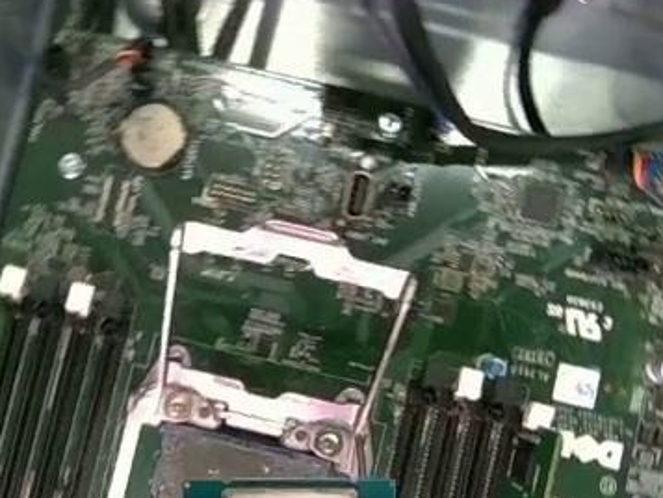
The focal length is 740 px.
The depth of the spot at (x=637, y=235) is 10in.
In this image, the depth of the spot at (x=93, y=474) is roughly 8in.
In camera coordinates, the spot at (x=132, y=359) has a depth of 9in.
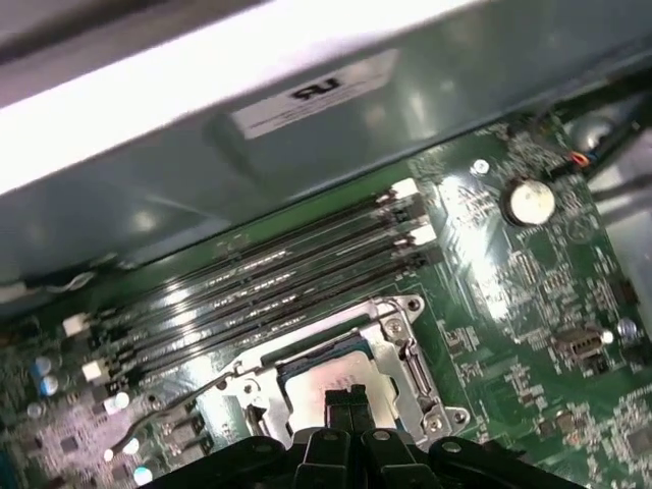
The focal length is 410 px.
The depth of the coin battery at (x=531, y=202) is 7in.
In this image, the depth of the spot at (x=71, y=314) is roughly 7in.
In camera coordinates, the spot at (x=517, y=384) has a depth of 7in.
